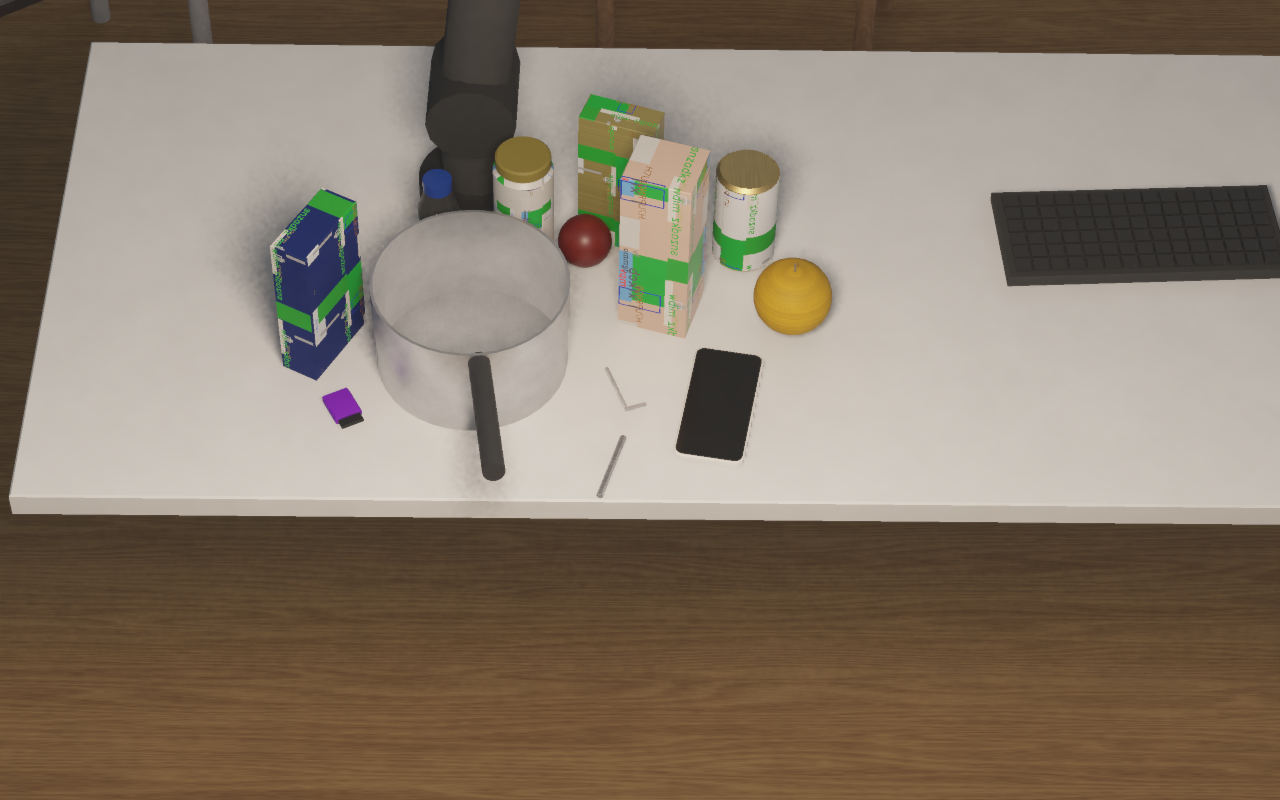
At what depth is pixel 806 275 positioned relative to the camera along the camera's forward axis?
9.604 ft

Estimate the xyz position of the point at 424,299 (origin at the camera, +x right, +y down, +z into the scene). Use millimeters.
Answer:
(-224, -104, 2988)

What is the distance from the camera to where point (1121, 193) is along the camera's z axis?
10.154ft

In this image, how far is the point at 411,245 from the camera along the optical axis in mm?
2921

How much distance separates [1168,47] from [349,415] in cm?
208.8

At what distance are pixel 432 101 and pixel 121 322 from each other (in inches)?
15.53

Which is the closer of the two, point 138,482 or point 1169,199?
point 138,482

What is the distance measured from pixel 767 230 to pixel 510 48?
0.329 metres

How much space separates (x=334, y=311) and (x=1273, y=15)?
2220mm

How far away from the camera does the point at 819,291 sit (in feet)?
9.603

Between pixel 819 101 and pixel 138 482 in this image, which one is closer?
pixel 138 482

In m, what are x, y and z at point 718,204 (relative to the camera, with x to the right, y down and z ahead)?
(0.081, -0.202, 2.976)

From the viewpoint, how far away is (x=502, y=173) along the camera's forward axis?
2.913 metres

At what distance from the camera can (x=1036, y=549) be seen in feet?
12.693

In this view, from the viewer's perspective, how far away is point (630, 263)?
2907mm

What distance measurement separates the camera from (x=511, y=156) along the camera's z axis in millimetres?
2918

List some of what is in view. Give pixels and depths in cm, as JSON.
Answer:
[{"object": "phone", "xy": [718, 407], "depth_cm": 289.4}]

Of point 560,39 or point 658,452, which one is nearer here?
point 658,452
